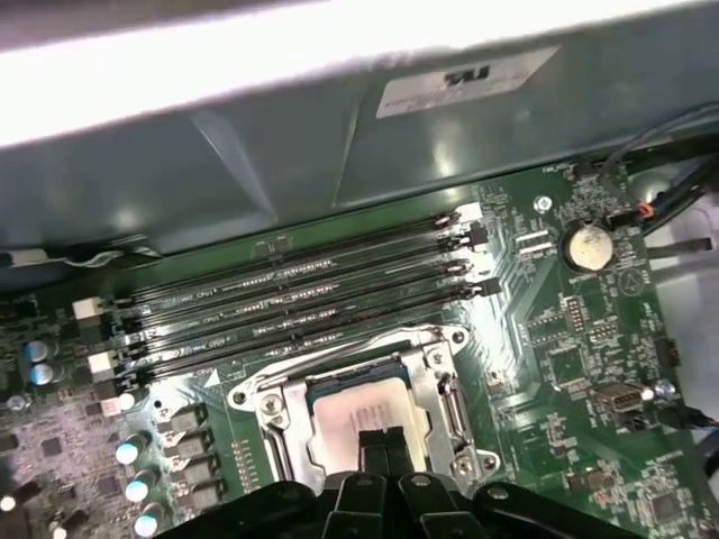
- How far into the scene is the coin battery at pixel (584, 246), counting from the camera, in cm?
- Roughly 19 centimetres
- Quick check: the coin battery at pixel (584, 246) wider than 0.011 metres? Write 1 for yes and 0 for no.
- 1
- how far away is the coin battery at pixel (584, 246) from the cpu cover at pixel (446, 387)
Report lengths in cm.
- Roughly 9 centimetres
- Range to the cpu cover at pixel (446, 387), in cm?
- Roughly 18 centimetres
